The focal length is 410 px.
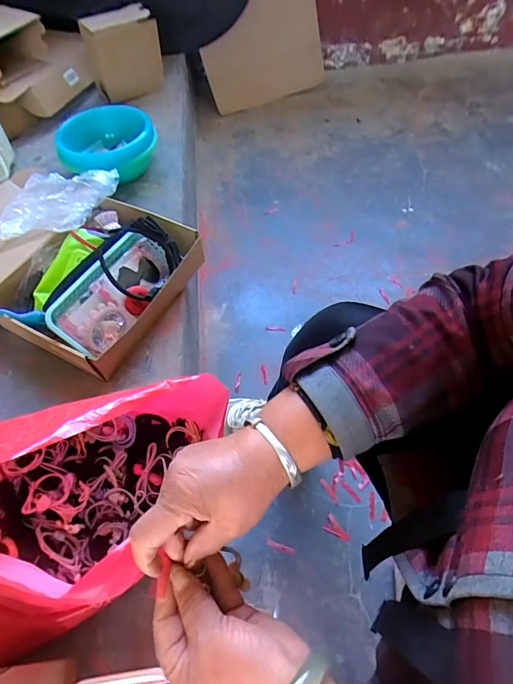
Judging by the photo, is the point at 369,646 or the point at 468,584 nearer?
the point at 468,584

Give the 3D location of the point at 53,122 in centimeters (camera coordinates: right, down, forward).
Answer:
(-64.2, -69.5, 131.0)

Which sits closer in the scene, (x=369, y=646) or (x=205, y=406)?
(x=205, y=406)

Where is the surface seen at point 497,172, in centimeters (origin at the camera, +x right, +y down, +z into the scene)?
(74.5, -52.6, 128.1)

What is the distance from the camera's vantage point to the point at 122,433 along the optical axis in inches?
21.49

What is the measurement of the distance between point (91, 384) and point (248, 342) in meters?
0.38

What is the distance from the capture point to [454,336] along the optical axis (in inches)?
12.76

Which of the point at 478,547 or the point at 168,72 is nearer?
the point at 478,547

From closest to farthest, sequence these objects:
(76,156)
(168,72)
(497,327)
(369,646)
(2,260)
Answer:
(497,327) → (369,646) → (2,260) → (76,156) → (168,72)

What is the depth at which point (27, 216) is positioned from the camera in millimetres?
858

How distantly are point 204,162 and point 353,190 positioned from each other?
0.52 metres

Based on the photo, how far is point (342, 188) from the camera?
1.31 meters

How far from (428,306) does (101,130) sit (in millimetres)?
1098

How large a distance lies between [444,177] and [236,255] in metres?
0.68

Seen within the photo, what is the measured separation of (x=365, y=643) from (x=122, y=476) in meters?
0.47

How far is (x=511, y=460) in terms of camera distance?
247 mm

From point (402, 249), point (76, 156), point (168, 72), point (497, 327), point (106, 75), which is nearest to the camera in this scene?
point (497, 327)

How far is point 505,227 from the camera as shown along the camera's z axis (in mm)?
1121

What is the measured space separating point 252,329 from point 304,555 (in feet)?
1.65

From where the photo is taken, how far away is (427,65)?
160.4cm

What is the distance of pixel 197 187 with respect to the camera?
4.428 ft

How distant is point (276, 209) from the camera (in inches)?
50.27

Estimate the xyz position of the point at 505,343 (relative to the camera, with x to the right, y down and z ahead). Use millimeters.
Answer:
(183, 1, 304)
